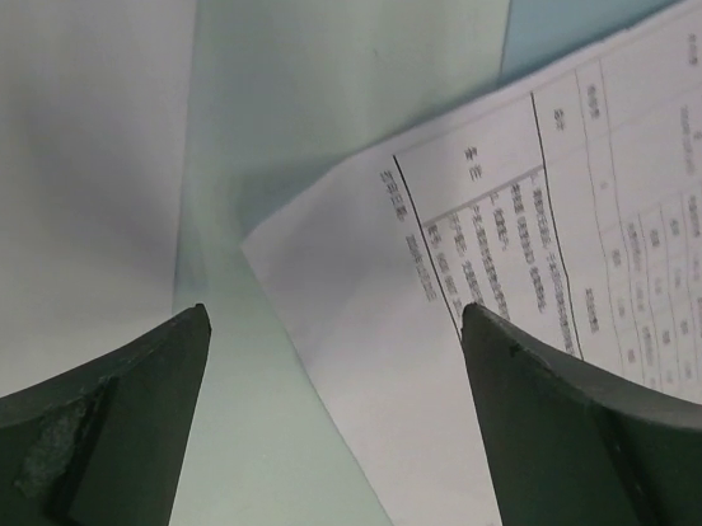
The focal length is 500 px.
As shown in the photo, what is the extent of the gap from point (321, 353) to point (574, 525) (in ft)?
0.340

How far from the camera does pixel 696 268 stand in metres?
0.202

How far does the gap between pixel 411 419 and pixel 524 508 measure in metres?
0.093

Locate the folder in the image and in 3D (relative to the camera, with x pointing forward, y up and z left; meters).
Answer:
(602, 4), at (0.150, 0.081, -0.079)

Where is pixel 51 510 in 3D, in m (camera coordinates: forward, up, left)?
(0.067, -0.035, 0.042)

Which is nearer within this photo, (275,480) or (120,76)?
(120,76)

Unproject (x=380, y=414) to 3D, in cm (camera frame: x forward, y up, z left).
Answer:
(18.9, -5.9, -1.3)

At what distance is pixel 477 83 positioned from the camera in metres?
0.149

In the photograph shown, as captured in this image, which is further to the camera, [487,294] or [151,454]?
[487,294]

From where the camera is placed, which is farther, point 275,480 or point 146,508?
point 275,480

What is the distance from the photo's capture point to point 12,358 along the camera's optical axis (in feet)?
0.479

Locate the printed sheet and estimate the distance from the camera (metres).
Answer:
(564,271), 0.185 metres

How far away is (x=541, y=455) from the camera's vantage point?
0.094 meters

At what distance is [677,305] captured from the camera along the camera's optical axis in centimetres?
20.7

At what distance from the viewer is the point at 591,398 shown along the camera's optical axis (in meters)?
0.079

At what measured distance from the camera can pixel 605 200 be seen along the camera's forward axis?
6.97 inches

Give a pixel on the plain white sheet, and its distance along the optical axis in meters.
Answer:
[56, 142], 0.129 meters

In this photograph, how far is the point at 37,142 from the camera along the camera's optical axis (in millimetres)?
127

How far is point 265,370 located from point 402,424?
0.204ft

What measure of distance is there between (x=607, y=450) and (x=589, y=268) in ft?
0.431
